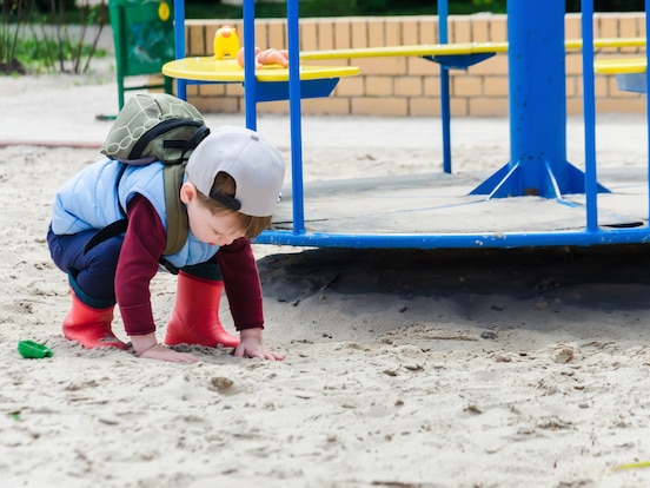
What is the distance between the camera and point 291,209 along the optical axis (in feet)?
30.4

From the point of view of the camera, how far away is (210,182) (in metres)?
6.02

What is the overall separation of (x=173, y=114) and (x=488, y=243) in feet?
4.39

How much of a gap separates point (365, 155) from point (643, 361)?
8.23 m

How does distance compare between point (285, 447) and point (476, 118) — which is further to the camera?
point (476, 118)

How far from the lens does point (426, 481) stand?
4732 mm

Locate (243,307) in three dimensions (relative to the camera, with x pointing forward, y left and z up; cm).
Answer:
(682, 23, -18)

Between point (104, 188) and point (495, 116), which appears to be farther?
point (495, 116)

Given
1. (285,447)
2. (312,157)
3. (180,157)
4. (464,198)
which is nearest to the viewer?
(285,447)

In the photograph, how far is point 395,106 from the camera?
18.7 meters

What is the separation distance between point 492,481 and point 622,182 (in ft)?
19.9

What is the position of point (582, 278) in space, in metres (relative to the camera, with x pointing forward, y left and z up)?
(8.86, -0.93, -0.13)

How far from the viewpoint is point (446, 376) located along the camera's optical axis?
6.25m

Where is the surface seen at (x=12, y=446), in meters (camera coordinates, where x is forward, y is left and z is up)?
(4.91, 0.63, -0.40)

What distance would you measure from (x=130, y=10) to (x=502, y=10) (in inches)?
317

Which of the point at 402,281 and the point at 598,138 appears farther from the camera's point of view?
the point at 598,138

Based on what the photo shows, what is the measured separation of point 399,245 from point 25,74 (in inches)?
629

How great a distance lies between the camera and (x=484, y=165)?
14.0m

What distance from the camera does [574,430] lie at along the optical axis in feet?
17.7

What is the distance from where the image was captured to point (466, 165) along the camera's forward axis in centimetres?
1402

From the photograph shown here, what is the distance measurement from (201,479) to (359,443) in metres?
0.55

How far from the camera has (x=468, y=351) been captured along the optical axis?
23.6 ft

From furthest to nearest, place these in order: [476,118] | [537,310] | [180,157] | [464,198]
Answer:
[476,118]
[464,198]
[537,310]
[180,157]
